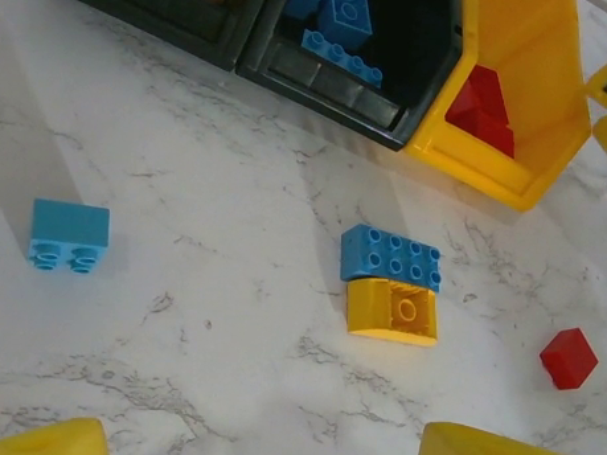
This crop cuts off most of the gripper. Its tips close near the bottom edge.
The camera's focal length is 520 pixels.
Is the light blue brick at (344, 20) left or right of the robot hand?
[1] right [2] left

1

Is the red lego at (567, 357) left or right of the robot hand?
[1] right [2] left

1

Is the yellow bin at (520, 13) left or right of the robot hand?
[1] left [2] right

2

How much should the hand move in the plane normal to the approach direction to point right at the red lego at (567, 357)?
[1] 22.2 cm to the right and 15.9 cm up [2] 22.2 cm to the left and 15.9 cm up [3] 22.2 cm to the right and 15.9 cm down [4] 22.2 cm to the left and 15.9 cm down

3

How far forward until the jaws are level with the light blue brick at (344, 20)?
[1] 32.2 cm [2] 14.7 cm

1

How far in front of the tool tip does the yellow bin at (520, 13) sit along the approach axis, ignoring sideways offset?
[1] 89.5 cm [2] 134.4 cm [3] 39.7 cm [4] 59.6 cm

3

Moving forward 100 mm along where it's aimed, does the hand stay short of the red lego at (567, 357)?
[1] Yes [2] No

1

